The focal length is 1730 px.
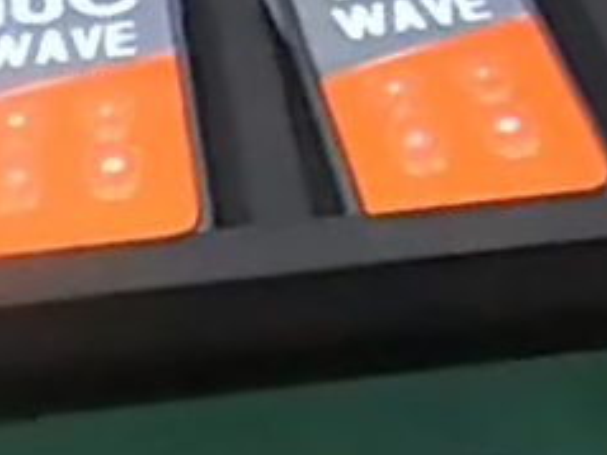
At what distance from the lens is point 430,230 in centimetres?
48.5

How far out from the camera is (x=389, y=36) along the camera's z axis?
0.55m

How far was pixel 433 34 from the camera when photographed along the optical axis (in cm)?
55.5

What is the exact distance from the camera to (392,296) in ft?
1.57

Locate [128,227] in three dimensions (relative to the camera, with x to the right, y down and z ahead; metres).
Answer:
(-0.050, 0.000, 0.491)

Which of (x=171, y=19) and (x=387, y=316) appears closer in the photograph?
(x=387, y=316)

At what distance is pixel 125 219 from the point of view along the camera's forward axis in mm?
493

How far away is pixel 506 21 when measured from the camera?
0.56 m

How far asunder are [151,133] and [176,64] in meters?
0.03

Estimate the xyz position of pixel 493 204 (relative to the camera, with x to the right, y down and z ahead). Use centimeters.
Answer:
(5.4, -0.6, 49.4)

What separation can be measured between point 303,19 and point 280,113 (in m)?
0.05

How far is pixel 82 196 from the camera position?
0.50m

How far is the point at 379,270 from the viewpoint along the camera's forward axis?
0.48 meters

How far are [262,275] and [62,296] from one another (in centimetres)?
5.5

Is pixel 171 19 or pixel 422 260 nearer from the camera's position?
pixel 422 260

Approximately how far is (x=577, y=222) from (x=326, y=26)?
0.12 m

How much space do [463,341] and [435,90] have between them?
3.39 inches

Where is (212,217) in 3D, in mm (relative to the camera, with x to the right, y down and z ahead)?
(-26, -3, 495)

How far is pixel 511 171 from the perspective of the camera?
0.50 metres

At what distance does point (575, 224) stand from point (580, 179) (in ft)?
0.08
